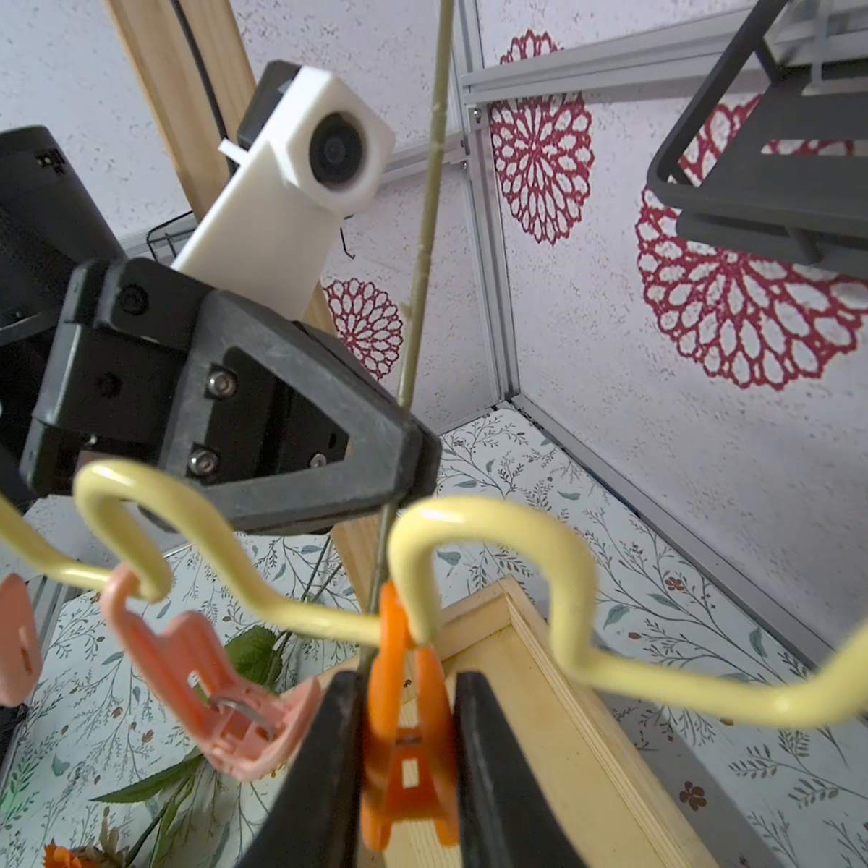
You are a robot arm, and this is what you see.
Relative to the camera, the orange clothespin located at [392, 803] sits at a depth of 3 in.
